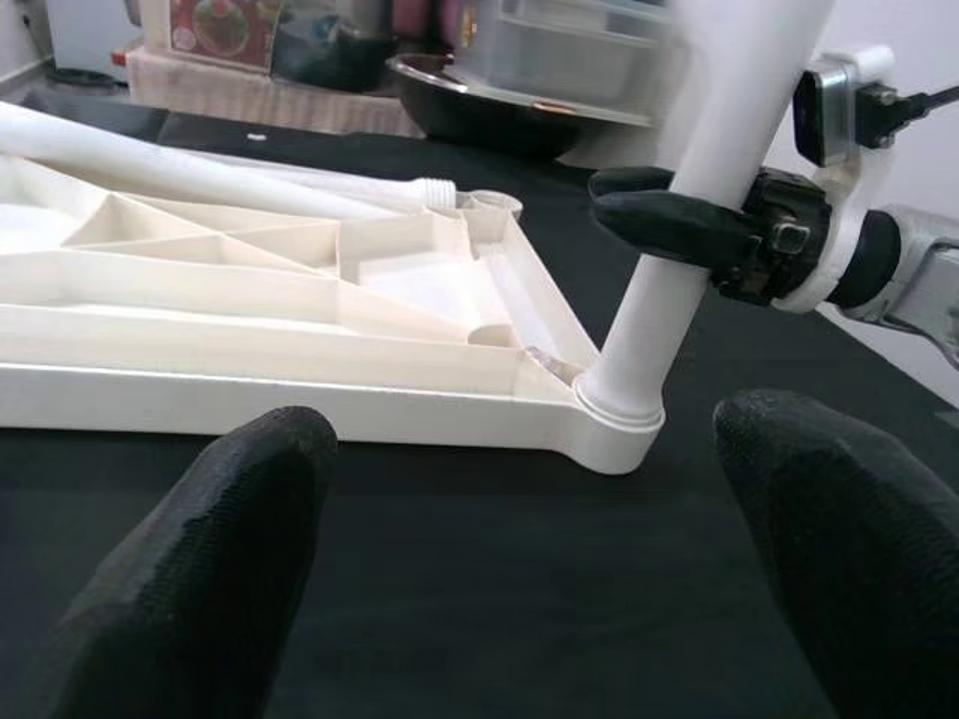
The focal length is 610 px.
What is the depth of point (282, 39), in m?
0.946
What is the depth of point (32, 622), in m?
0.206
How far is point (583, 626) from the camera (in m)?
0.251
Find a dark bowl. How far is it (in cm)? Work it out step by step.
Pixel: (441, 105)
Edges: (397, 79), (565, 152)
Size in pixels = sqrt((565 - 397)**2 + (152 - 79)**2) = 183 px
Physical size ~ 25.4 cm
Depth = focal length * physical size / size in pixels = 610 * 25.4 / 183 = 84.7 cm
